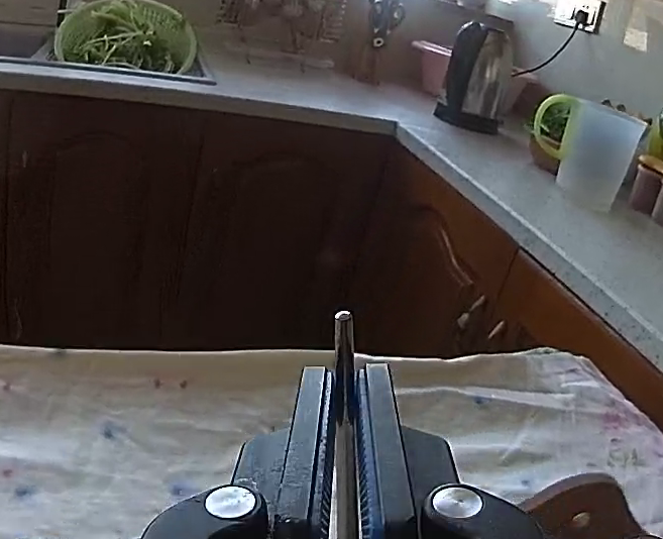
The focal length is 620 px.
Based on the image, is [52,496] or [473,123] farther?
[473,123]

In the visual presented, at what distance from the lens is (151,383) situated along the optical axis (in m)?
0.411

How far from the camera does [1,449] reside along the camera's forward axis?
336mm

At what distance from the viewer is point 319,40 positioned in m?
1.454

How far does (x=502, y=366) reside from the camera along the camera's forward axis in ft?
1.742

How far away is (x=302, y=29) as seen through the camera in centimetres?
142.2

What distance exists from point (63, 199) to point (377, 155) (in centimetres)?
60.6

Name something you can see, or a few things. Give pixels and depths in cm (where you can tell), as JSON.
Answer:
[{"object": "green colander", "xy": [126, 37], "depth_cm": 119.4}, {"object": "kitchen counter", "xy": [621, 249], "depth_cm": 79.2}, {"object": "kettle", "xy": [479, 73], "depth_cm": 124.1}, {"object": "thin metal utensil handle", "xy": [343, 471]}, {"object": "jug", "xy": [600, 169], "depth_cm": 93.8}, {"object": "dark wooden board", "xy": [590, 502], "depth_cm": 16.9}]

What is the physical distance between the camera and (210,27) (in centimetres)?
144.0

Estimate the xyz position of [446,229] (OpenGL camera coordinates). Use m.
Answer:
(0.186, 0.064, -0.997)

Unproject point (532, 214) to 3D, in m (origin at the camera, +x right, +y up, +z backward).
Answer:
(0.279, 0.074, -0.833)

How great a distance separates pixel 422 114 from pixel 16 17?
102.2 cm

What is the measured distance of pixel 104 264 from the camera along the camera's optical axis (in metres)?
1.153

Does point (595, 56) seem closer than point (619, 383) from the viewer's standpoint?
No

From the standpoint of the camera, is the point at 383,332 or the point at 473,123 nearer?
the point at 383,332

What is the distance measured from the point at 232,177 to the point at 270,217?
116 millimetres

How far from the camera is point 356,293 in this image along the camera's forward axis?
1.301m

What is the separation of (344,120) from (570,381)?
0.746 metres
